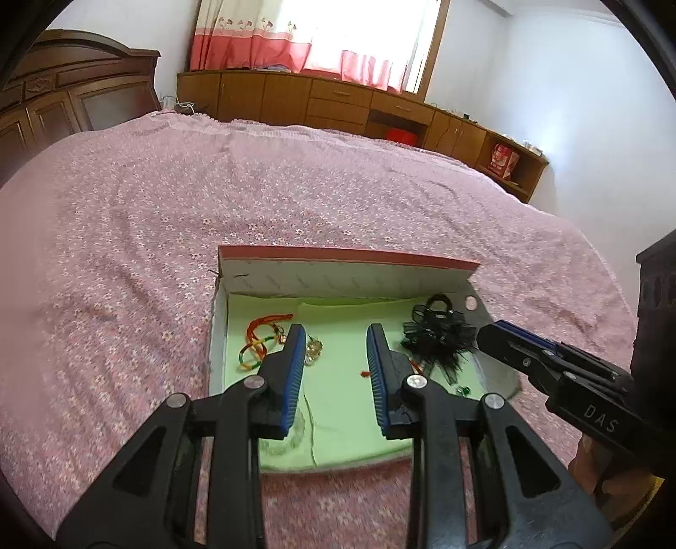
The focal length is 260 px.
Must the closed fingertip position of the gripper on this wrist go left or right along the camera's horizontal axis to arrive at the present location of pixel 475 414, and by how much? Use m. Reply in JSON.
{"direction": "right", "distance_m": 0.043}

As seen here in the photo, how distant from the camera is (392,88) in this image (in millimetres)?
2042

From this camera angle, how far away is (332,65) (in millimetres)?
1843

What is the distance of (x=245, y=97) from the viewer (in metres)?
1.65

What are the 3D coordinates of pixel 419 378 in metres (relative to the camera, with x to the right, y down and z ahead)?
(0.028, 0.035, 0.076)

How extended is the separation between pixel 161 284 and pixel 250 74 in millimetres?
2075

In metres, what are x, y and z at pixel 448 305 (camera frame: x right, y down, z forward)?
(0.127, 0.040, 0.267)

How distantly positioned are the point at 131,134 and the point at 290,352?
35.02 inches

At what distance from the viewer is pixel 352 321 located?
0.884ft

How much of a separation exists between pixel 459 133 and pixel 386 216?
2185 mm

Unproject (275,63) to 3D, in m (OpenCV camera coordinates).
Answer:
(-0.496, -1.743, 1.638)

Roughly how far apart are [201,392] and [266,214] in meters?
0.28

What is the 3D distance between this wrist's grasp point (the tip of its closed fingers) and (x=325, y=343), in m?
0.12

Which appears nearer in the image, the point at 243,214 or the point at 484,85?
the point at 243,214

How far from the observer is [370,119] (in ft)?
6.60

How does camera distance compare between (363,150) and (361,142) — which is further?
(361,142)

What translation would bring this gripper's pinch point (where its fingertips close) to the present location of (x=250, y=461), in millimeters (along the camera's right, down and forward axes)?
(-20, 11, -83)

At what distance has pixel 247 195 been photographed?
0.41 metres

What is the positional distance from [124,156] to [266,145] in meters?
0.47

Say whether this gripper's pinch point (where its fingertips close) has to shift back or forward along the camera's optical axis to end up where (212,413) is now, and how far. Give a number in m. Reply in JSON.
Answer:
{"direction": "back", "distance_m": 0.067}

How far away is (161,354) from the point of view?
18.9cm

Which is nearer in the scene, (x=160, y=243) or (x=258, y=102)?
(x=160, y=243)

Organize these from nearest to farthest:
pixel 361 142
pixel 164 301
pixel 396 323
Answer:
1. pixel 164 301
2. pixel 396 323
3. pixel 361 142

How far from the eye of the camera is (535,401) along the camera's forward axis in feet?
0.71

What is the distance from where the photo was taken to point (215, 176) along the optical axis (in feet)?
1.42

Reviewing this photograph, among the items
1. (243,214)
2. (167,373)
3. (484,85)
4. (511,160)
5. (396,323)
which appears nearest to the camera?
(167,373)

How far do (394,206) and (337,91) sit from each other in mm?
1821
